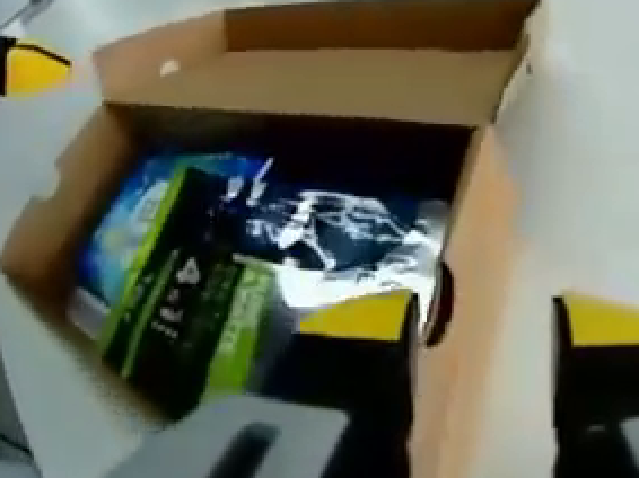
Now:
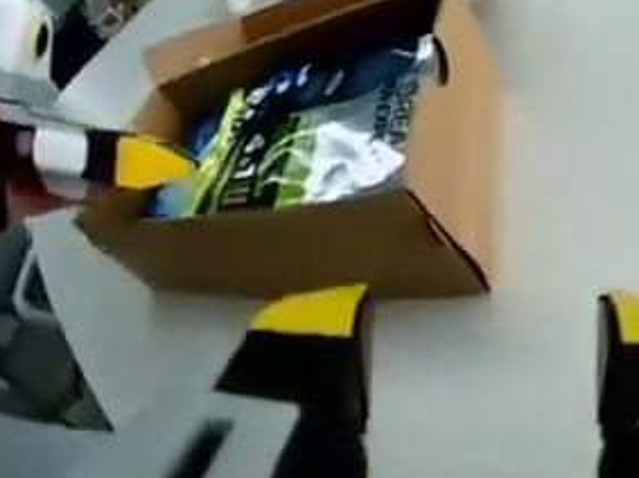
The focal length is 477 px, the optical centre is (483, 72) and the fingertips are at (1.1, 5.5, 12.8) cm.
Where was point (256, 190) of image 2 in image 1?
[190, 329]
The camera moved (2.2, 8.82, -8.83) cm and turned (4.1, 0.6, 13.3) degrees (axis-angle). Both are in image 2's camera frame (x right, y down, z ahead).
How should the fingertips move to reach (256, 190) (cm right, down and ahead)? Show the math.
In image 1: (190, 329)
Lens distortion: too large to triangulate
Depth ≈ 22.1 cm
Right of the camera ≈ -11.8 cm
Down from the camera ≈ 6.1 cm
From the fingertips = (right, down, depth) - fingertips = (-11.8, 6.1, 22.1) - (1.1, 5.5, 12.8) = (-12.9, 0.6, 9.3) cm
If I closed now, would that point be between the fingertips? no
